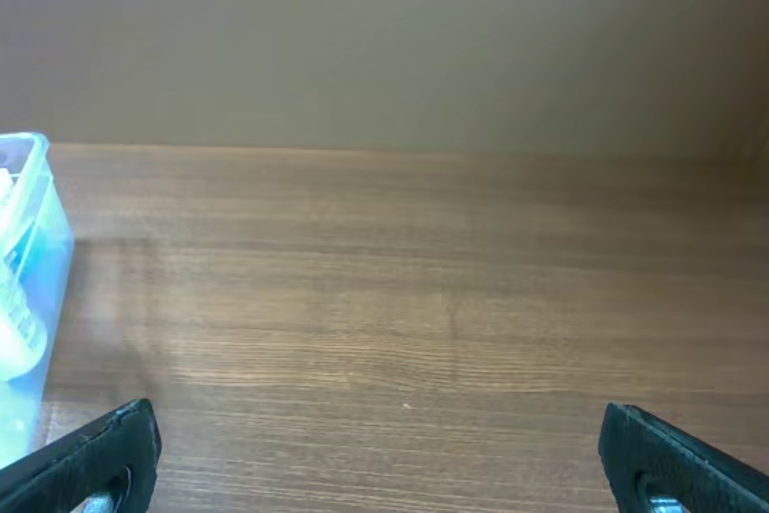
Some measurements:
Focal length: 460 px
The container @ x=4, y=228 lies to the gripper's left.
Along the tool axis, the container @ x=4, y=228 sits beyond the tool tip by 6.8 inches.
